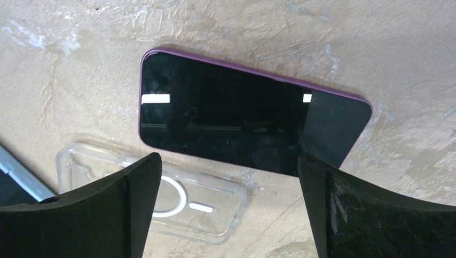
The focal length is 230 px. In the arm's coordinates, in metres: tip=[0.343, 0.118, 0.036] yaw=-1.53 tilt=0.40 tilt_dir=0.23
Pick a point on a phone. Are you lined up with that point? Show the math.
Phone: at (230, 113)
Where the gripper would land: (232, 143)
Error right in the image ≈ -0.001 m
Error up in the image ≈ 0.023 m
Image right, in the arm's axes = (cos(yaw), sin(yaw)) = (cos(-1.53), sin(-1.53)) = (0.041, -0.999)
Image up, in the arm's axes = (-sin(yaw), cos(yaw)) = (0.999, 0.041)
Move = error right × image right + error up × image up = -0.001 × (0.041, -0.999) + 0.023 × (0.999, 0.041) = (0.023, 0.002) m
Target = tip + move = (0.343, 0.118) + (0.023, 0.002) = (0.366, 0.120) m
Distance to move = √(0.023² + 0.002²) = 0.023 m
Lined up (within 0.02 m)? 0.023 ≥ 0.02, so no
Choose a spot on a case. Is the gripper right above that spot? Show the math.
Case: at (201, 200)
Where the gripper would land: (232, 143)
Error right in the image ≈ -0.028 m
Error up in the image ≈ -0.065 m
Image right, in the arm's axes = (cos(yaw), sin(yaw)) = (cos(-1.53), sin(-1.53)) = (0.041, -0.999)
Image up, in the arm's axes = (-sin(yaw), cos(yaw)) = (0.999, 0.041)
Move = error right × image right + error up × image up = -0.028 × (0.041, -0.999) + (-0.065) × (0.999, 0.041) = (-0.066, 0.025) m
Target = tip + move = (0.343, 0.118) + (-0.066, 0.025) = (0.277, 0.143) m
Distance to move = √((-0.066)² + 0.025²) = 0.071 m
Lined up (within 0.02 m)? 0.071 ≥ 0.02, so no
